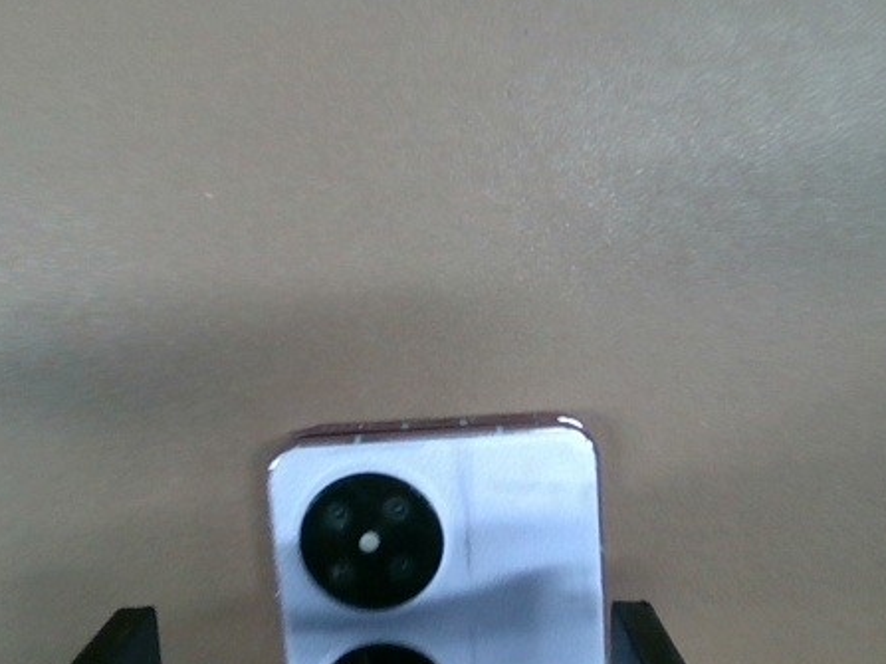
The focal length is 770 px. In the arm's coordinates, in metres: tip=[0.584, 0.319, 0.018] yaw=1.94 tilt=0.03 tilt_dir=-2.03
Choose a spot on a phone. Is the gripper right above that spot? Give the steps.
Phone: at (441, 605)
Going straight down, the gripper lands at: (386, 616)
Gap right in the picture ≈ 0.011 m
Gap up in the picture ≈ 0.002 m
Picture right, in the arm's axes = (cos(yaw), sin(yaw)) = (cos(1.94), sin(1.94)) = (-0.361, 0.933)
Picture up, in the arm's axes = (-sin(yaw), cos(yaw)) = (-0.933, -0.361)
Move = gap right × picture right + gap up × picture up = 0.011 × (-0.361, 0.933) + 0.002 × (-0.933, -0.361) = (-0.006, 0.010) m
Target = tip + move = (0.584, 0.319) + (-0.006, 0.010) = (0.578, 0.329) m
Length of the move = √((-0.006)² + 0.010²) = 0.012 m
Lined up (within 0.02 m)? 0.012 < 0.02, so yes
